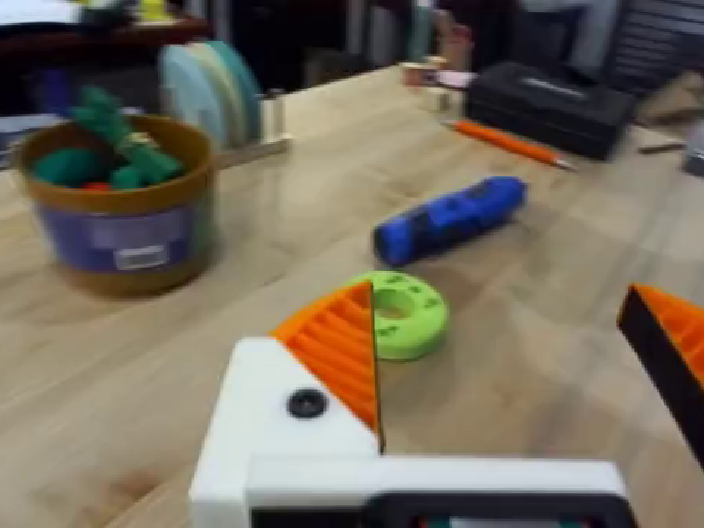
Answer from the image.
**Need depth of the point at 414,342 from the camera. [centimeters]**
The point at 414,342 sits about 39 cm away.

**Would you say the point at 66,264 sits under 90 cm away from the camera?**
Yep.

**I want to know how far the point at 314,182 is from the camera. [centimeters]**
The camera is 61 cm from the point at 314,182.

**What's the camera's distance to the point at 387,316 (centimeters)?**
Around 43 cm.

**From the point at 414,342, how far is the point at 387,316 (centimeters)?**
roughly 5 cm

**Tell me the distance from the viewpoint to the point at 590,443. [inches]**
I'd estimate 14 in.

